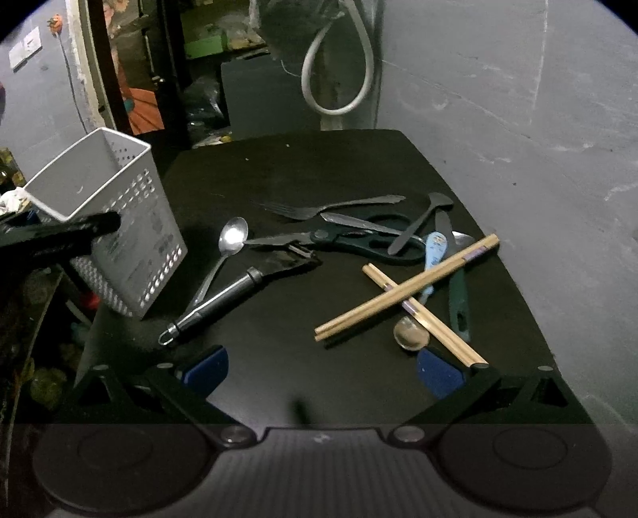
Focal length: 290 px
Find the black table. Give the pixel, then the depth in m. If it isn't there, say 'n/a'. <319, 167>, 0.422 m
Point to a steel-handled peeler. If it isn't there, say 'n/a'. <223, 303>
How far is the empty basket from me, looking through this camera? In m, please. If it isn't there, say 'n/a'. It's 0.204 m away.
